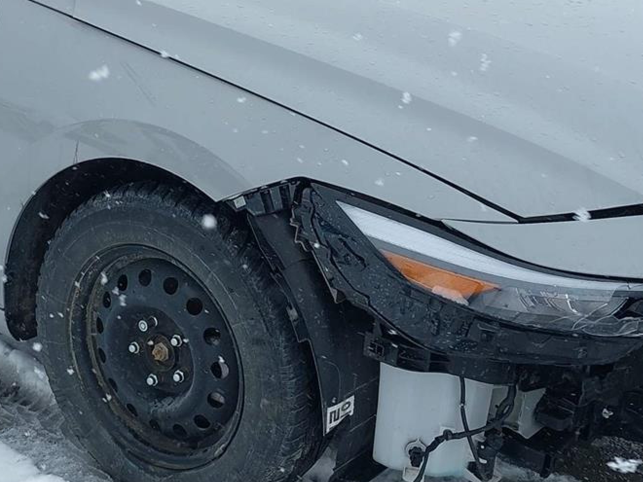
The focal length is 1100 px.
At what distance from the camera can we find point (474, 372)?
2036mm

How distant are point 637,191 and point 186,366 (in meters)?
0.94

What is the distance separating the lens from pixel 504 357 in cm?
201

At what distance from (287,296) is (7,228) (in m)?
0.74

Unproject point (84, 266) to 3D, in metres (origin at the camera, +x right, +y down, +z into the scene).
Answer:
(-0.51, 0.06, 2.35)

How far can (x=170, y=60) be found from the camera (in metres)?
2.17

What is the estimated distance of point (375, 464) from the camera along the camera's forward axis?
2318mm

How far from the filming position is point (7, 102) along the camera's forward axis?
2.34 metres

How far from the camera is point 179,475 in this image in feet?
7.74

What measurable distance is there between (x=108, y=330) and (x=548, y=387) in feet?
2.97

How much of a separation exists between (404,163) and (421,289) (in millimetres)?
226

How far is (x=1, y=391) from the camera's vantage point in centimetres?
284

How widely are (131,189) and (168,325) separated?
0.96ft

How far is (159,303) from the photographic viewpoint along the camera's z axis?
2.27 m

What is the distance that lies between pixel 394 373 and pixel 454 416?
13 cm

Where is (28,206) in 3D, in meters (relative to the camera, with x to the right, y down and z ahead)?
(-0.65, -0.07, 2.39)

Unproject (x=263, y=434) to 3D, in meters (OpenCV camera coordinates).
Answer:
(-0.12, 0.38, 2.19)

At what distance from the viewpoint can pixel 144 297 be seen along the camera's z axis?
2.30 meters
